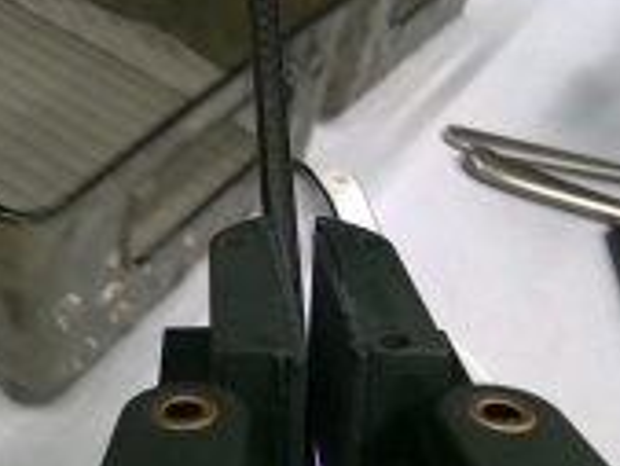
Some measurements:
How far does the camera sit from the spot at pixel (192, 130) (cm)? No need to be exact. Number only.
21
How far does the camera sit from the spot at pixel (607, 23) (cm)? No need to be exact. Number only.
45
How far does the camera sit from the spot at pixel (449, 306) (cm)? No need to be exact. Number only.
28
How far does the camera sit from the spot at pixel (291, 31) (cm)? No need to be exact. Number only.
24
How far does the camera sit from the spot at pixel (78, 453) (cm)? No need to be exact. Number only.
21
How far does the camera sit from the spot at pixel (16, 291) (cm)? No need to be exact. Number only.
18
